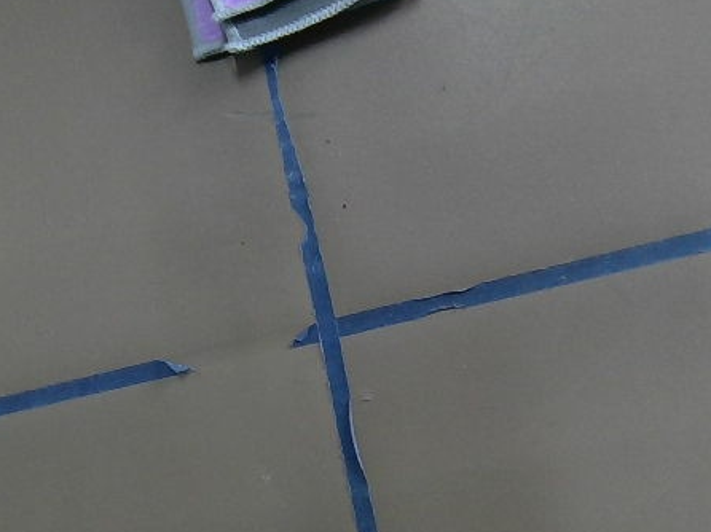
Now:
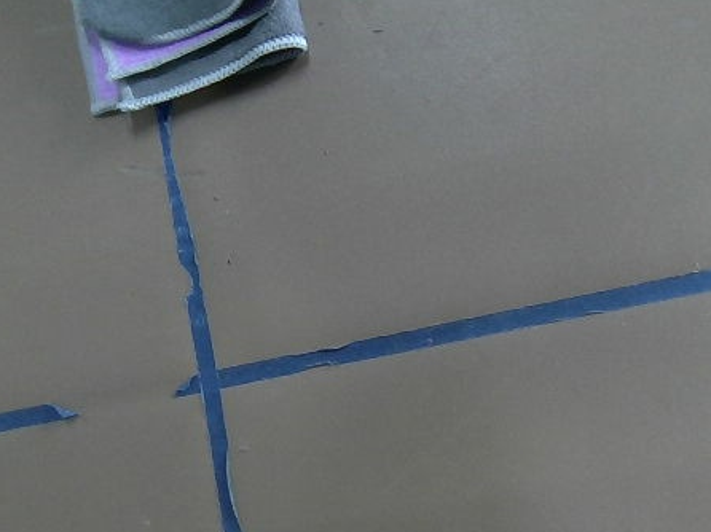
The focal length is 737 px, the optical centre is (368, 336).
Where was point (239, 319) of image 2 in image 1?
[358, 264]
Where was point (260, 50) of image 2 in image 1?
out of view
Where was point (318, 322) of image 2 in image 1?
[441, 264]
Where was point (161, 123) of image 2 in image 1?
[268, 65]
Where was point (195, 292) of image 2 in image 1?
[309, 238]
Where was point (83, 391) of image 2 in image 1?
[195, 344]
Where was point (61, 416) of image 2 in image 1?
[173, 371]
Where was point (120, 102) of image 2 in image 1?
[227, 44]
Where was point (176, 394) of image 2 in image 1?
[293, 344]
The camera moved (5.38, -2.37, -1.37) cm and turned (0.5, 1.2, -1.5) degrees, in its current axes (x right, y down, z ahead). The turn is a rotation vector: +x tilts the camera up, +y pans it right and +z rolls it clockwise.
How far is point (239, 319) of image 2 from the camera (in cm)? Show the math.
Same point in image 1: (358, 264)
Lens distortion: small
Corrected for the turn = (358, 264) rotated by (-0.5, -1.2, 1.5) degrees = (344, 270)
Disparity in x = 344 - 239 = 105 px
Pixels from centre = 344 - 368 = -24 px
Depth = (focal length * move right - pixels from centre * move ahead) / disparity = (737 * 5.38 - (-24) * (-1.37)) / 105 = (3965.06 - 32.88) / 105 = 3932.18 / 105 = 37.4 cm
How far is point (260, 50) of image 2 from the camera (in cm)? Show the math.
Same point in image 1: out of view, so can't triangulate
Depth by eye ≈ 36.2 cm
